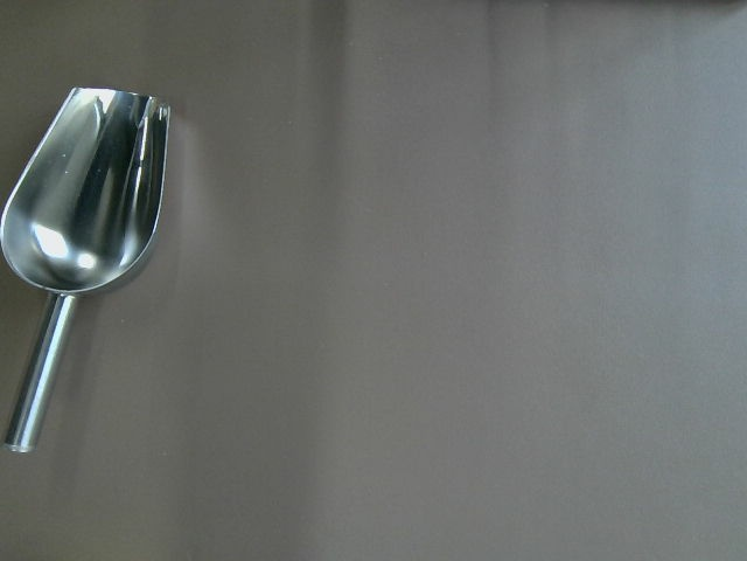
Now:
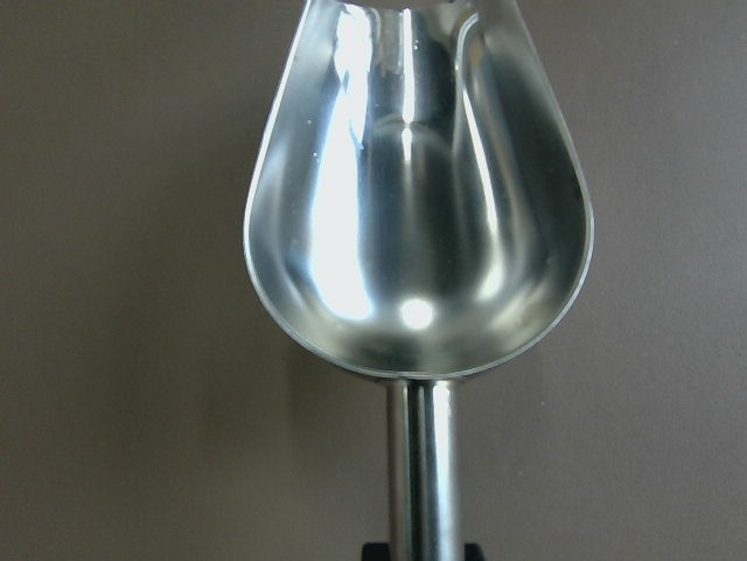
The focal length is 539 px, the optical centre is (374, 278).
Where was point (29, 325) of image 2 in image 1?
out of view
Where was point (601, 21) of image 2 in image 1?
[212, 99]
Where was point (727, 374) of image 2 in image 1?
[227, 316]
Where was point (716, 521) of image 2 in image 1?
[201, 389]
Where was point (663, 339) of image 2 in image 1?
[199, 293]
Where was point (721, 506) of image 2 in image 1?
[206, 382]
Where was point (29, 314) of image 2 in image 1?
out of view
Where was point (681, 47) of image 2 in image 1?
[253, 124]
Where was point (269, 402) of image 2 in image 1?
out of view
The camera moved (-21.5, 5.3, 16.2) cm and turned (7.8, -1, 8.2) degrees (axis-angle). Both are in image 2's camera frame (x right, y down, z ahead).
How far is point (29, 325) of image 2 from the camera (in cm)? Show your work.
Match in image 1: out of view, so can't triangulate
Depth ≈ 22.0 cm
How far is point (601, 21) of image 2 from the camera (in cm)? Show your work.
Match in image 1: (212, 99)
Lens distortion: small
Corrected for the turn = (212, 99) rotated by (-7.8, 1, -8.2) degrees = (209, 201)
Shift in x = 209 − 601 = -392 px
Pixels from centre = 209 − 374 = -165 px
Depth = (focal length × move right − pixels from centre × move ahead) ÷ shift = (539 × (-21.5) − (-165) × 16.2) ÷ (-392) = (-11588.5 − (-2673)) ÷ (-392) = -8915.5 ÷ (-392) = 22.7 cm
